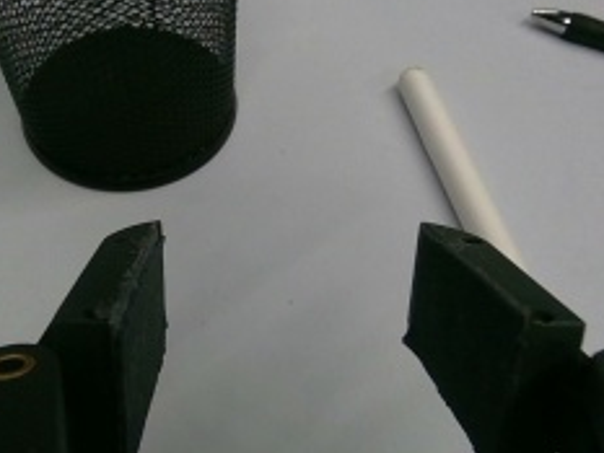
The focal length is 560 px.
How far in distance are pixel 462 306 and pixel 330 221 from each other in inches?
4.62

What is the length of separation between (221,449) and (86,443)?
0.306 ft

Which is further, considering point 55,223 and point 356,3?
point 356,3

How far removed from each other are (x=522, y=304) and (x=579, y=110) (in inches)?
7.91

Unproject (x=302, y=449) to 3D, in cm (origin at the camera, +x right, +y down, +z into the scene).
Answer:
(0.0, 6.4, 16.2)

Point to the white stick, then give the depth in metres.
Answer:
[457, 161], 0.211 metres

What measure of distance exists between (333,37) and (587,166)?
4.66 inches

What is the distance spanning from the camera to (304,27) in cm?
26.1

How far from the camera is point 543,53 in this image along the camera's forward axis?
266 millimetres

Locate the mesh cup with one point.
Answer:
(107, 40)

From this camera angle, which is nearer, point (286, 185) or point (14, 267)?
point (14, 267)

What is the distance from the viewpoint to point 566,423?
7.6cm

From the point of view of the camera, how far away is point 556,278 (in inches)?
7.93

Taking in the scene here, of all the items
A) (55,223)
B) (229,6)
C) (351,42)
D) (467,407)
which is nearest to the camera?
(467,407)

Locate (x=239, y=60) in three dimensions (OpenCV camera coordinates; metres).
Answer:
(-0.028, -0.073, 0.245)

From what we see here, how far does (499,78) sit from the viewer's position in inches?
10.01

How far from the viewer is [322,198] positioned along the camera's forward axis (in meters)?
0.209

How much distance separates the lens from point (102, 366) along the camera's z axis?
0.070m

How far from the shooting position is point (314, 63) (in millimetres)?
248
